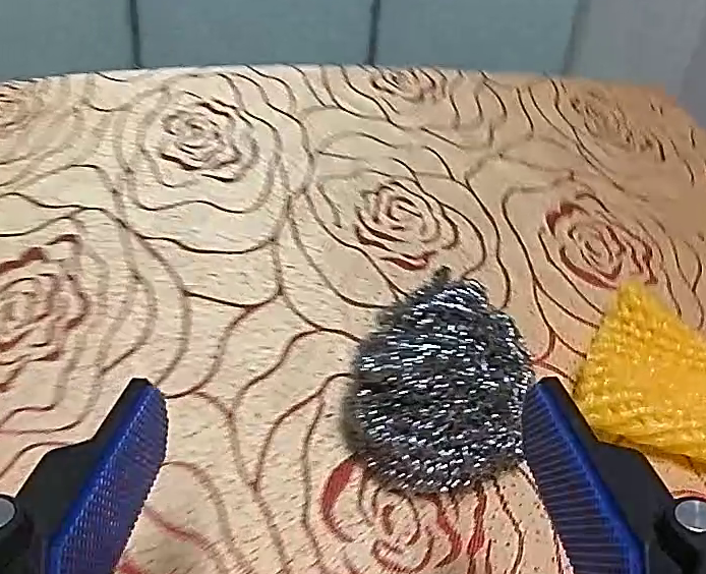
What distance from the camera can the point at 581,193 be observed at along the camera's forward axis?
0.320m

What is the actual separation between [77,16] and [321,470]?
0.808 meters

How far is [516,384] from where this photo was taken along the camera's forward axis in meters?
0.190

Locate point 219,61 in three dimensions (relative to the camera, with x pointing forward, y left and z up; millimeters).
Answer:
(878, 200, 334)

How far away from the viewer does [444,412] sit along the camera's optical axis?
183 millimetres

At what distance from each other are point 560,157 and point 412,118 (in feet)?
0.296

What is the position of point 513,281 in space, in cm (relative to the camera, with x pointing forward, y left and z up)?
(26.6, -6.9, 0.2)

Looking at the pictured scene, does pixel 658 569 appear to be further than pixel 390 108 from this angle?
No

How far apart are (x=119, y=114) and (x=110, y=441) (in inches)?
11.47

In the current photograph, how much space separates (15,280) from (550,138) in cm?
30.5

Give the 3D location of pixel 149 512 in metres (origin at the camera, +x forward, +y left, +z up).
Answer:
(0.179, 0.062, -0.071)

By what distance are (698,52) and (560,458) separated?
0.896 m

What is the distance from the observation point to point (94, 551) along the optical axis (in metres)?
0.079

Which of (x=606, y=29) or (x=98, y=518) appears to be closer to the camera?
(x=98, y=518)

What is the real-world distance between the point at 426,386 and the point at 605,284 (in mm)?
131

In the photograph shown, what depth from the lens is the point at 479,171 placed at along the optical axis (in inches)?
12.82

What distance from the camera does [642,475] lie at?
3.40 inches

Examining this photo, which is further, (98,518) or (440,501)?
(440,501)

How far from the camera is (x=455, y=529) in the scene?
0.184m

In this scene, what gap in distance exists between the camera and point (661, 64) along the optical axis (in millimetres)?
836

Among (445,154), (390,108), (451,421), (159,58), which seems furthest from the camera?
(159,58)

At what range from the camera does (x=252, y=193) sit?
296 millimetres

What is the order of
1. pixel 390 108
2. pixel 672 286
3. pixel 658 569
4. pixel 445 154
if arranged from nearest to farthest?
pixel 658 569 → pixel 672 286 → pixel 445 154 → pixel 390 108
